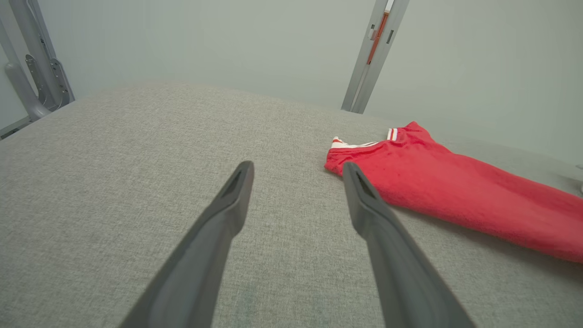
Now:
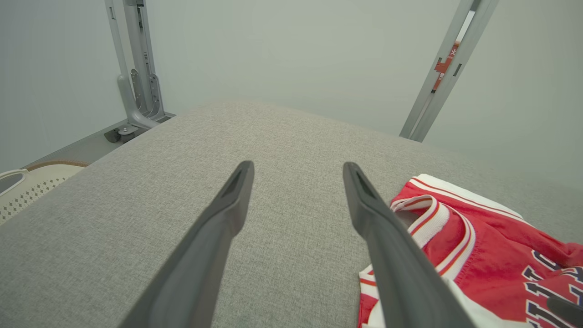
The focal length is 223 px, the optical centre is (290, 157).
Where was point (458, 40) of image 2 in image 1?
[387, 9]
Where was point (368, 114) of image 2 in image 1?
[308, 89]
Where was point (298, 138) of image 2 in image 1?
[215, 119]
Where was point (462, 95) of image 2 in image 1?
[395, 63]
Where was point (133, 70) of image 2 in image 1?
[27, 56]
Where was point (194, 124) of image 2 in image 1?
[81, 113]
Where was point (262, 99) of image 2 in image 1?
[192, 80]
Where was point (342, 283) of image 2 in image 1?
[252, 288]
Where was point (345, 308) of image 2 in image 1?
[253, 319]
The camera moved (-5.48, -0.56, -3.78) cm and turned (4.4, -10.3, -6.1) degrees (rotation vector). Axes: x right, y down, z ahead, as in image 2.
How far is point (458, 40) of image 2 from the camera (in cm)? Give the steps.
Match in image 1: (387, 9)
Lens distortion: too large to triangulate
Depth: about 57.5 cm
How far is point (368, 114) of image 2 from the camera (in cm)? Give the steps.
Match in image 1: (308, 89)
Lens distortion: small
Without the rotation = (308, 89) rotated by (-4.4, 10.3, 6.1) degrees = (355, 110)
Disparity in x = 355 - 368 = -13 px
Pixels from centre = 355 - 290 = 65 px
Depth = (focal length * move right - pixels from centre * move ahead) / disparity = (223 * (-5.48) - 65 * (-3.78)) / (-13) = (-1222.04 - (-245.7)) / (-13) = -976.34 / (-13) = 75.1 cm
